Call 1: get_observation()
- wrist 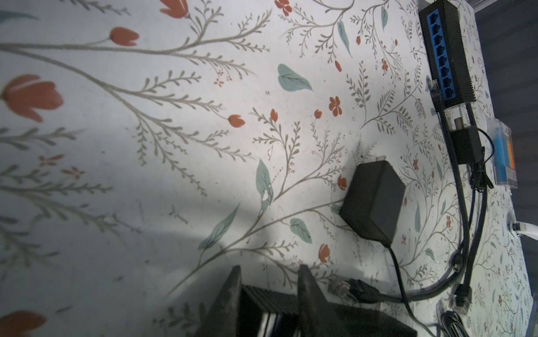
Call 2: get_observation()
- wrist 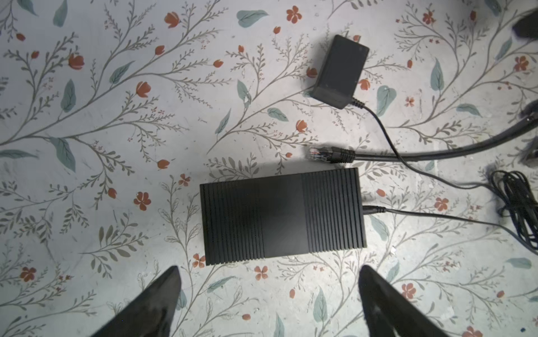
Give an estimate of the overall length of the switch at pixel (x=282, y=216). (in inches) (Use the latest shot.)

5.6 in

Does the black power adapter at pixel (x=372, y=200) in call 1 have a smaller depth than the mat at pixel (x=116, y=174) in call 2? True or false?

true

